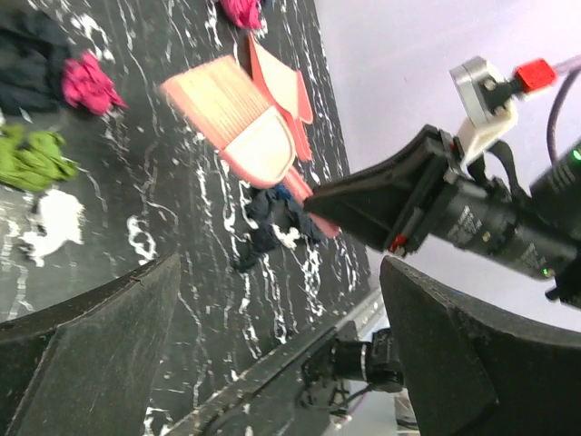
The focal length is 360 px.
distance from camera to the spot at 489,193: 272 mm
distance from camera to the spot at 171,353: 343 mm
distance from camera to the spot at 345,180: 315 mm
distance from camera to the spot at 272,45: 608 mm
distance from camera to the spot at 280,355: 490 mm
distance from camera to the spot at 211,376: 379 mm
